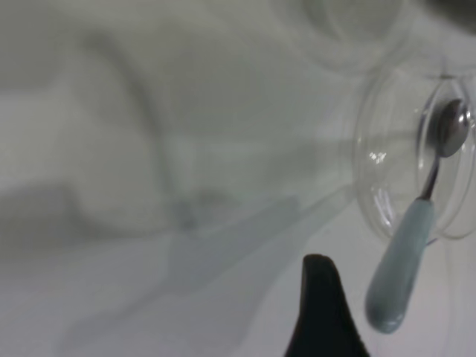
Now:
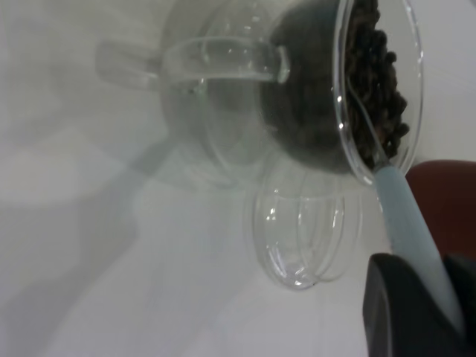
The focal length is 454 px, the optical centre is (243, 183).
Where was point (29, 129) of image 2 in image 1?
out of view
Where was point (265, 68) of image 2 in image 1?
out of view
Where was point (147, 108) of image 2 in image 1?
out of view
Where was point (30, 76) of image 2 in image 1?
out of view
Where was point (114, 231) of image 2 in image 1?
[180, 93]
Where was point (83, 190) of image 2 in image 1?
[139, 25]
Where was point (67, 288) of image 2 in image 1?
[115, 157]
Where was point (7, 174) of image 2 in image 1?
out of view
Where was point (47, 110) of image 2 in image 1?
out of view
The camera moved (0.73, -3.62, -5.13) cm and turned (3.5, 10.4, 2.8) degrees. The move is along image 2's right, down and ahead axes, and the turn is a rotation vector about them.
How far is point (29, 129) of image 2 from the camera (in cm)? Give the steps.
Same point in image 1: out of view, so can't triangulate
Estimated depth ≈ 15.6 cm
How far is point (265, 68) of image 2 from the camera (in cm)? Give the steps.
Same point in image 1: out of view, so can't triangulate
Estimated depth ≈ 15.6 cm
